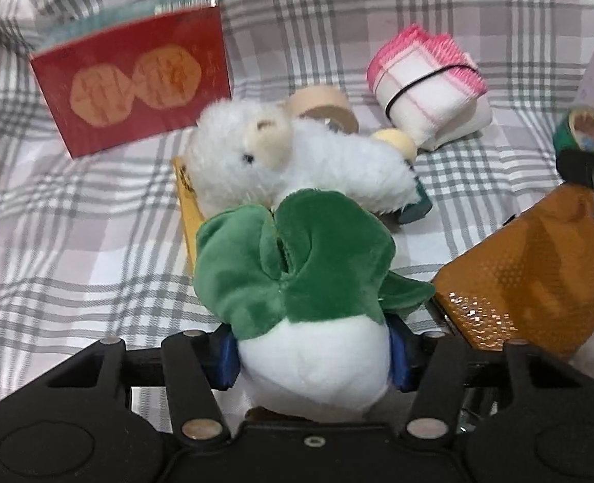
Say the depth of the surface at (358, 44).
About 28.7 cm.
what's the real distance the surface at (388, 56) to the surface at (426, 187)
About 10.0 cm.
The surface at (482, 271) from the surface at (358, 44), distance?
About 21.6 cm.
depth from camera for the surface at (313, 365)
About 10.1 cm.
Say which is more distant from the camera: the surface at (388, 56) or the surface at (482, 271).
The surface at (388, 56).
